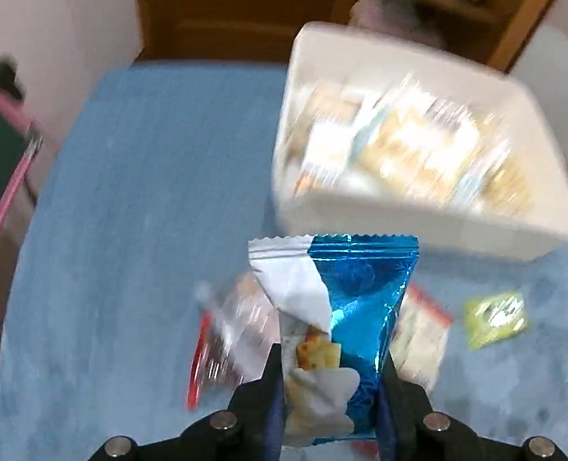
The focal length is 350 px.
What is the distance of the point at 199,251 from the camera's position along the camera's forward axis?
1.010 feet

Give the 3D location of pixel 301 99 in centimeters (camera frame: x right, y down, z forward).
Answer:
(1.9, -16.1, 41.1)

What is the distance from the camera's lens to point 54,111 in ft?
3.059

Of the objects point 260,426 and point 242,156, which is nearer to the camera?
point 260,426

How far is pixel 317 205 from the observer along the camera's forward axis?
267 mm

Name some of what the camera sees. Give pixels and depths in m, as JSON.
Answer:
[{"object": "white plastic bin", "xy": [417, 222], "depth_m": 0.276}, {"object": "white packet", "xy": [417, 336], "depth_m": 0.258}, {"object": "green packet", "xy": [497, 316], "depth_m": 0.279}, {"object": "blue tablecloth", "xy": [126, 291], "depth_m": 0.285}]

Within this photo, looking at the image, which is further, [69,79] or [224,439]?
[69,79]

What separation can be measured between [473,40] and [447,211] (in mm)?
791

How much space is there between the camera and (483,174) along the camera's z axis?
321mm

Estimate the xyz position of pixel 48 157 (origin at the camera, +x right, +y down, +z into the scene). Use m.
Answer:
(-0.789, -0.260, 0.961)

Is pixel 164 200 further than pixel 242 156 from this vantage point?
No

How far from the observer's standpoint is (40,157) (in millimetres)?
917

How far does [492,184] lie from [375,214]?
0.180 metres

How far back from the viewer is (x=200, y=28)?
4.420ft

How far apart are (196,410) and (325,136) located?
27.6 centimetres

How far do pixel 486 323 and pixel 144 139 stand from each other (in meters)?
0.404

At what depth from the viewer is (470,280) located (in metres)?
0.313

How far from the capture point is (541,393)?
255 millimetres
